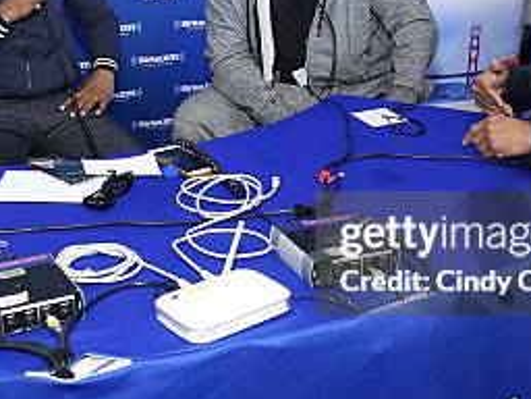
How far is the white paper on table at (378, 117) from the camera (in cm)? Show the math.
Edges: (350, 113), (406, 120)
Real size ≈ 15.5 cm
Size in pixels = √((406 − 350)² + (120 − 113)²) = 56 px
Focal length ≈ 880 px
Depth = focal length × real size ÷ size in pixels = 880 × 15.5 ÷ 56 = 243.6 cm
